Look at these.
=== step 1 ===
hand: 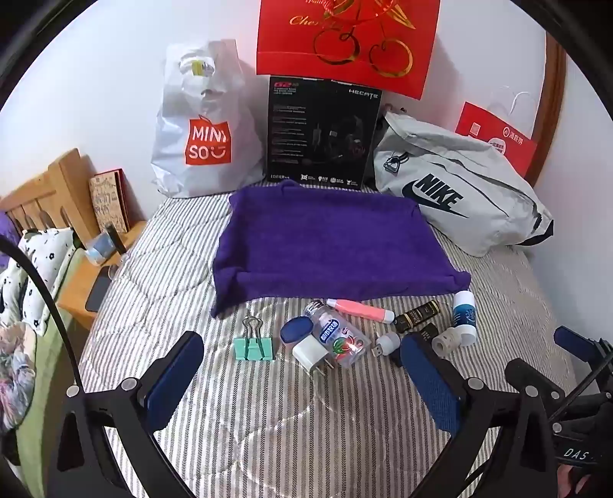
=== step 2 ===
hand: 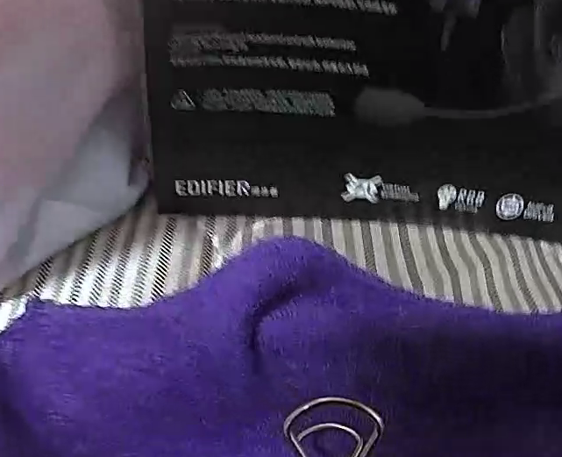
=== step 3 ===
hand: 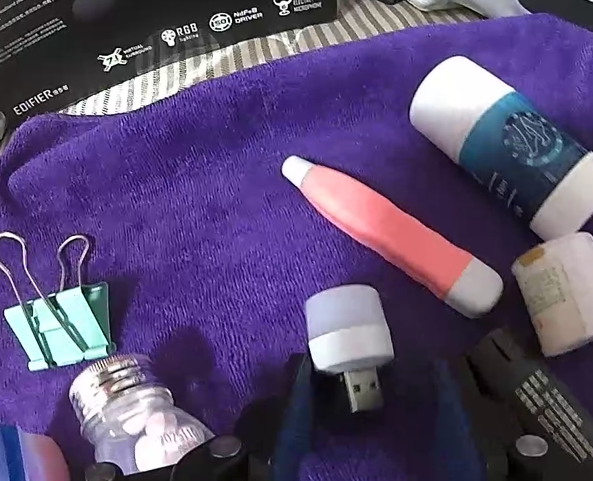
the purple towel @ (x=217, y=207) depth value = 0.159 metres
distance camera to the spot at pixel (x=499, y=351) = 0.108 metres
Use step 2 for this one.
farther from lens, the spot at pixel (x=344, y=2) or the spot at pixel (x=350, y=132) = the spot at pixel (x=350, y=132)
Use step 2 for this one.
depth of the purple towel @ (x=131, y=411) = 0.123 metres
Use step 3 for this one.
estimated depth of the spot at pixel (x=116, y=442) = 0.094 metres
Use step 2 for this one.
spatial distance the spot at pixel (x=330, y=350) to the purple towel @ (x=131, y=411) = 0.052 metres
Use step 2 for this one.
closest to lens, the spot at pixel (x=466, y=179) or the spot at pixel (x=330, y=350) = the spot at pixel (x=330, y=350)
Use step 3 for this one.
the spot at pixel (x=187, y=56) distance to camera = 0.217 metres
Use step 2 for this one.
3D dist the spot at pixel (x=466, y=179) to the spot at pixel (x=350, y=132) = 0.051 metres
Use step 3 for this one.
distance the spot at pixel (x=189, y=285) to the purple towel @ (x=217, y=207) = 0.032 metres
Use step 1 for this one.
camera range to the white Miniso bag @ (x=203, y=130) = 0.323 metres
